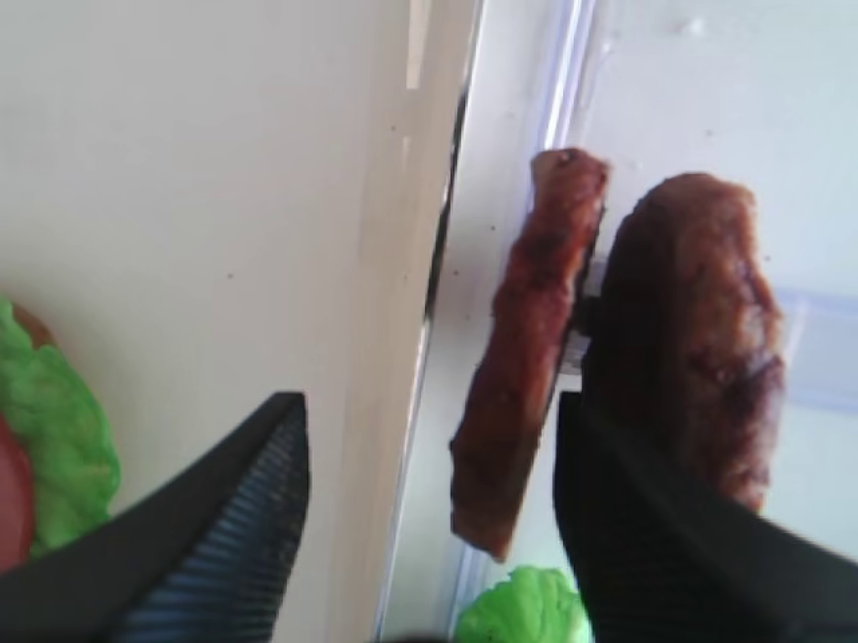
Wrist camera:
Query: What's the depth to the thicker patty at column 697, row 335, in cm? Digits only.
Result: 11
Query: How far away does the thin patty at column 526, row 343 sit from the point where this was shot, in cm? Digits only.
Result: 11
